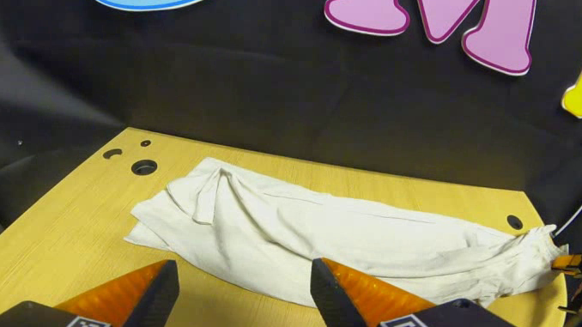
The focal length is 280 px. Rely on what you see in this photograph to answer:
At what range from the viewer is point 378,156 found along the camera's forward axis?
54.1cm

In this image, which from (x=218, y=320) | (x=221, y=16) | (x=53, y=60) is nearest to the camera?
(x=218, y=320)

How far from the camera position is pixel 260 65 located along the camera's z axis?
0.399 m

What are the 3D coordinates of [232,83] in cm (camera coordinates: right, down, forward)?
(-9.6, -15.2, 43.6)

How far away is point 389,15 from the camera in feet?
0.998

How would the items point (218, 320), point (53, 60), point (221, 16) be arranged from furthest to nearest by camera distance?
point (53, 60) > point (221, 16) > point (218, 320)

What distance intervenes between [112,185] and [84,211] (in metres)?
0.089

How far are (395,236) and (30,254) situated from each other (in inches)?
23.58

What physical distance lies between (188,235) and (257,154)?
0.272 m

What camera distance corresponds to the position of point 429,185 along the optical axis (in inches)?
22.69

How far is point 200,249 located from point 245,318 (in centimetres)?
13.5

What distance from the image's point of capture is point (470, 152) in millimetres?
478

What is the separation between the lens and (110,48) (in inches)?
14.90

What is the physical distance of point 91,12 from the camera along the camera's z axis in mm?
313

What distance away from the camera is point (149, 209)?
41.0 centimetres

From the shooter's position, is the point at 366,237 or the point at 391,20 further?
the point at 366,237

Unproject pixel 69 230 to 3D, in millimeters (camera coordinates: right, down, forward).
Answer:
(-350, 136, 327)

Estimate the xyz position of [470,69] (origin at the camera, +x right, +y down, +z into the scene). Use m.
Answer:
(0.295, -0.156, 0.346)

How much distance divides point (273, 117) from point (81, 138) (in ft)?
1.702

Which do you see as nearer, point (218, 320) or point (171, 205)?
point (218, 320)

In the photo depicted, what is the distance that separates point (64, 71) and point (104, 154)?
242mm

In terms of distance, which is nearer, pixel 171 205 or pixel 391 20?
pixel 391 20

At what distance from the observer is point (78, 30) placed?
1.116ft
